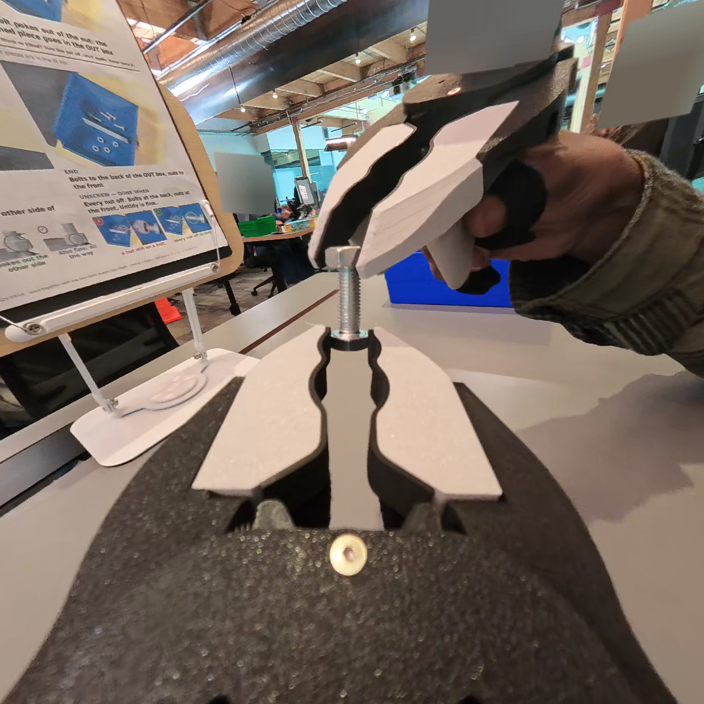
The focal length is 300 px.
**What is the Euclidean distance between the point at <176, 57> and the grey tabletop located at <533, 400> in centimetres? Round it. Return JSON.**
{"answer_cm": 701}

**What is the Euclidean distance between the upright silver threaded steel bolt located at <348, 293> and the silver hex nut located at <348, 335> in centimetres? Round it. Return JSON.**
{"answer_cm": 2}

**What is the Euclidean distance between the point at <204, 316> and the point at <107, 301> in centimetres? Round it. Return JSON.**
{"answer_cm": 321}

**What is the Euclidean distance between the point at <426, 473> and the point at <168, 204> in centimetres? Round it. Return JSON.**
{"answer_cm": 44}

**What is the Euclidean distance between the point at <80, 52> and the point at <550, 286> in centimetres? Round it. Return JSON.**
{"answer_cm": 50}

